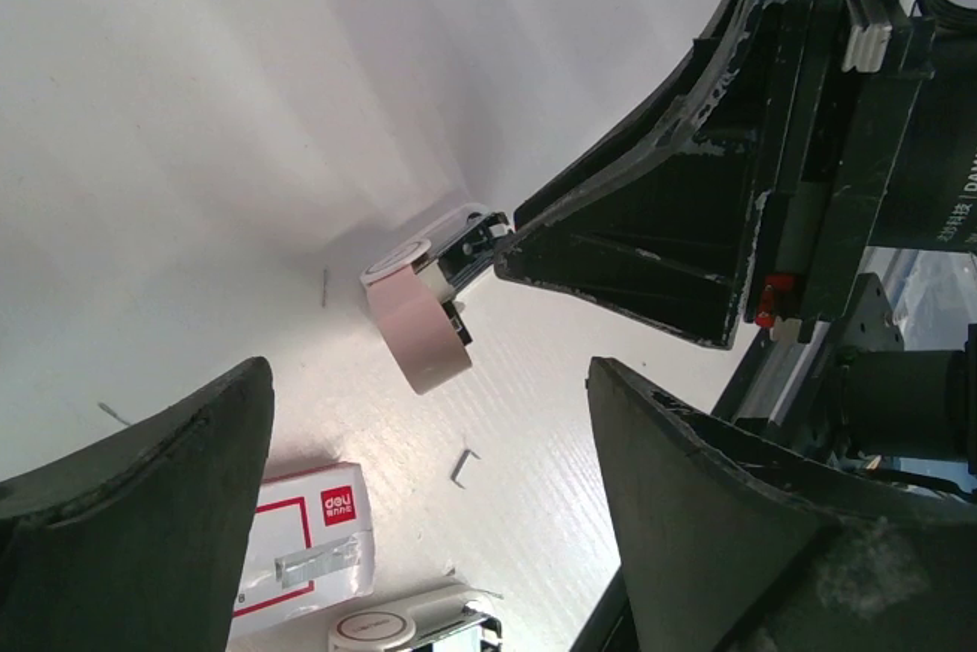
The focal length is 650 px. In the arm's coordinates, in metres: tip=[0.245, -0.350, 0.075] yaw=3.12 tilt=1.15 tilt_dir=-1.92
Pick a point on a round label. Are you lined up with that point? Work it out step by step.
Round label: at (370, 625)
Going straight down, the gripper lands at: (309, 381)
Error right in the picture ≈ 0.017 m
Error up in the picture ≈ -0.073 m
Picture right, in the arm's axes = (cos(yaw), sin(yaw)) = (cos(3.12), sin(3.12)) = (-1.000, 0.022)
Picture up, in the arm's axes = (-sin(yaw), cos(yaw)) = (-0.022, -1.000)
Move = error right × picture right + error up × picture up = 0.017 × (-1.000, 0.022) + (-0.073) × (-0.022, -1.000) = (-0.015, 0.073) m
Target = tip + move = (0.245, -0.350) + (-0.015, 0.073) = (0.230, -0.277) m
Length of the move = √((-0.015)² + 0.073²) = 0.075 m
Lined up (within 0.02 m)? 0.075 ≥ 0.02, so no
